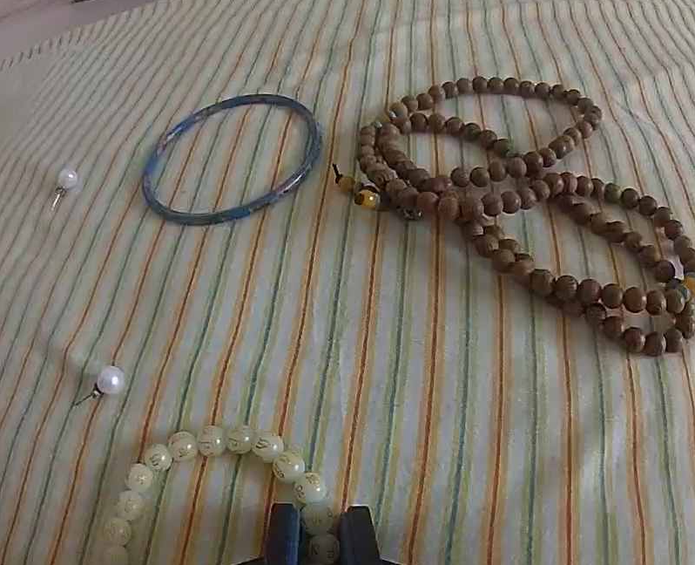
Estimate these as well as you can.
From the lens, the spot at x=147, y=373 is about 0.145 m away.
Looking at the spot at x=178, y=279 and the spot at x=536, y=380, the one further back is the spot at x=178, y=279.
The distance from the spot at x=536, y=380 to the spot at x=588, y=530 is 0.040 m.
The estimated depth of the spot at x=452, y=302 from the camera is 0.147 m.
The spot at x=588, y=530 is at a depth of 0.106 m.
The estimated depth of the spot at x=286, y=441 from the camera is 0.128 m.
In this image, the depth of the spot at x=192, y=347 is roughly 0.148 m.
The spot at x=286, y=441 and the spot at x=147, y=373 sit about 0.048 m from each other.
